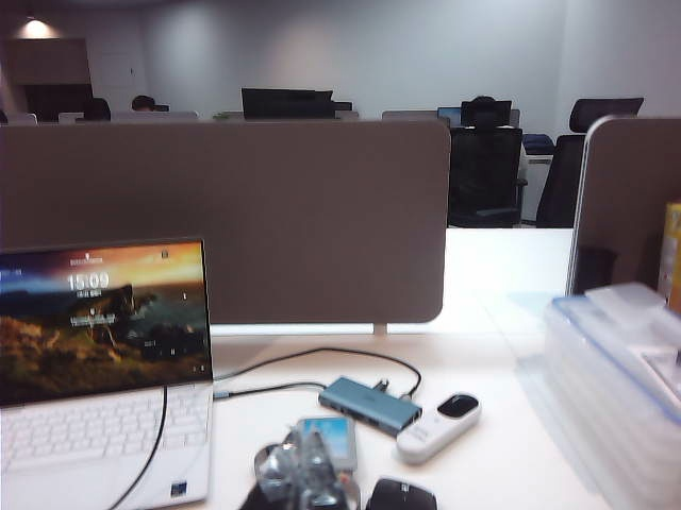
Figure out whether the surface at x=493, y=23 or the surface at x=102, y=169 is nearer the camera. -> The surface at x=102, y=169.
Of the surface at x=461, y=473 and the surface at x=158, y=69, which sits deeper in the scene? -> The surface at x=158, y=69.
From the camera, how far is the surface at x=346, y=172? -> 72.5 cm.
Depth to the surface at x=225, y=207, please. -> 74.3 cm.
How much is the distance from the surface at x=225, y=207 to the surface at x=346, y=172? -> 19.4 cm.
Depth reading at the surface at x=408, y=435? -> 52.7 cm.
